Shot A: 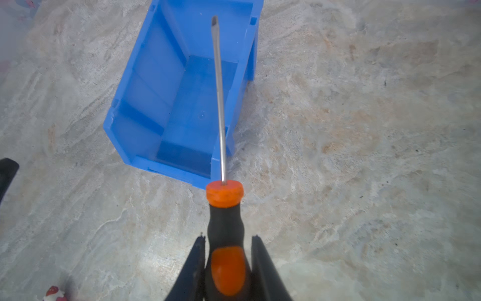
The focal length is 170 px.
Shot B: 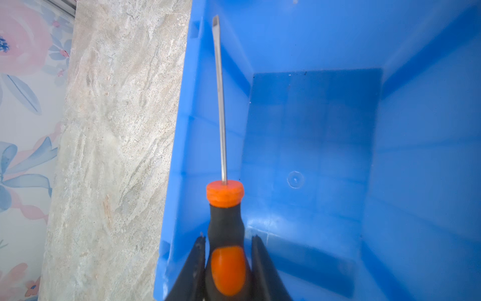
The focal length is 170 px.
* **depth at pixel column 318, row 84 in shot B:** 17.9 centimeters
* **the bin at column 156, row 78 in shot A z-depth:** 26.3 centimeters
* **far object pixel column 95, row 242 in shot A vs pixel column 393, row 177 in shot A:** Pixel column 95, row 242 in shot A
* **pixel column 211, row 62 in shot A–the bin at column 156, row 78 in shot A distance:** 11.6 centimeters
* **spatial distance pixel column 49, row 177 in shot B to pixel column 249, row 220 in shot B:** 53.8 centimeters
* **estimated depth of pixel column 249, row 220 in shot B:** 20.0 centimeters
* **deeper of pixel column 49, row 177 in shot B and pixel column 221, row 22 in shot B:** Pixel column 49, row 177 in shot B
